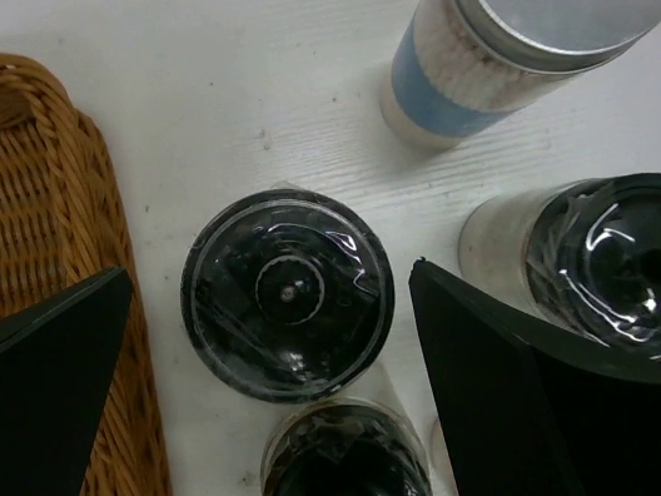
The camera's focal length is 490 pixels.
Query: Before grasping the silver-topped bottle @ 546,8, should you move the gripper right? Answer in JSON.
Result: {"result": true}
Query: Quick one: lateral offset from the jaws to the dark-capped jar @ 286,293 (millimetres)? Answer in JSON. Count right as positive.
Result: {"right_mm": 5}
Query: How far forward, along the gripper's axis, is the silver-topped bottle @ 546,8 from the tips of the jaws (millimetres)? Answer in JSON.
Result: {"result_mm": 37}
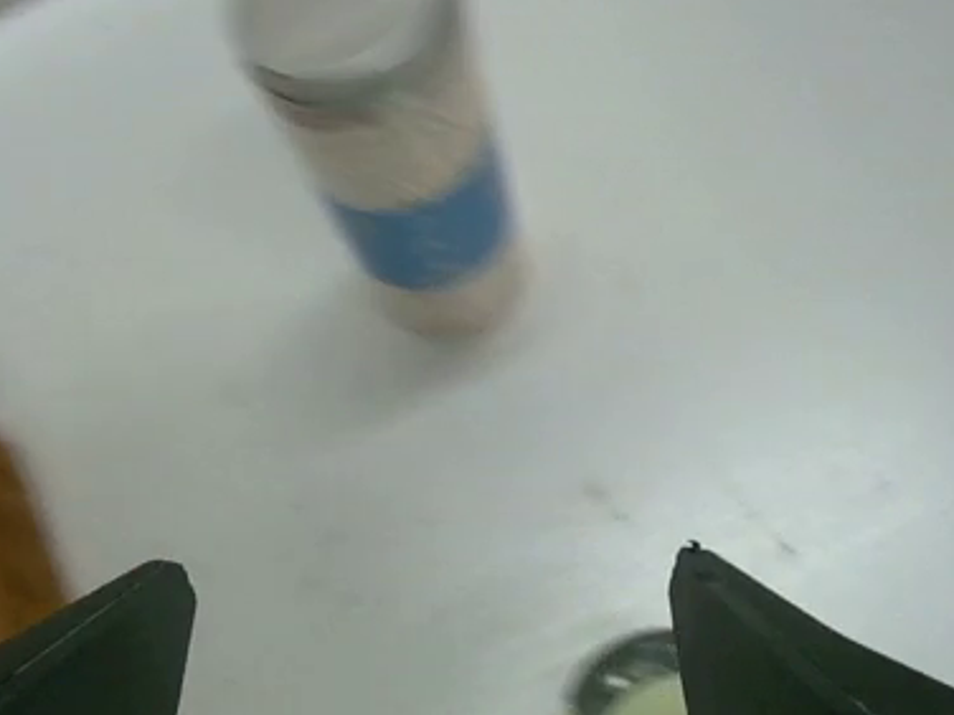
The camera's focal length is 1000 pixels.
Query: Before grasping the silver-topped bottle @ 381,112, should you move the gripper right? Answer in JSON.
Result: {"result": false}
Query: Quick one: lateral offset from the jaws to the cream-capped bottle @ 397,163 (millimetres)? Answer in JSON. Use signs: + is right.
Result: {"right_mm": -11}
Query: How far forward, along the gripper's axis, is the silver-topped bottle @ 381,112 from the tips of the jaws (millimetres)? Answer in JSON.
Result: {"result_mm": 143}
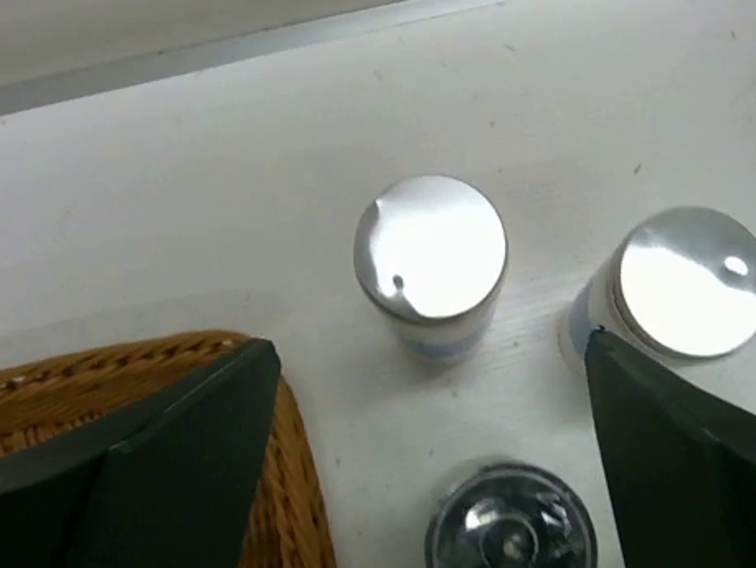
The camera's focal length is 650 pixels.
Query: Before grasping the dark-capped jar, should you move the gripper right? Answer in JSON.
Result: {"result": true}
